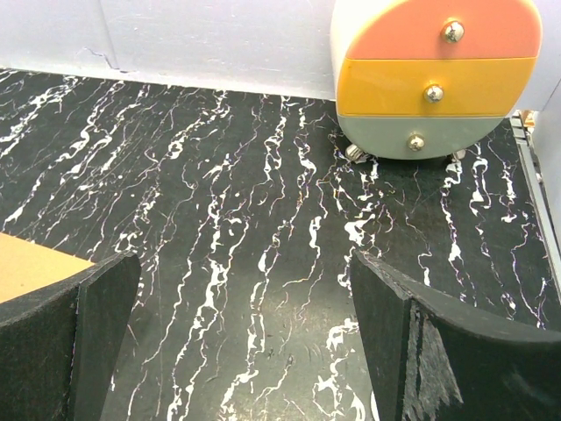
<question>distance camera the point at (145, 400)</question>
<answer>373 mm</answer>
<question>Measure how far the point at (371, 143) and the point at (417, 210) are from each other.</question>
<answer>114 mm</answer>
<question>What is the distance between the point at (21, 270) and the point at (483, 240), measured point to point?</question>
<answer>561 mm</answer>
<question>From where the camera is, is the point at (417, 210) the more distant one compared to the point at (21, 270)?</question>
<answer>Yes</answer>
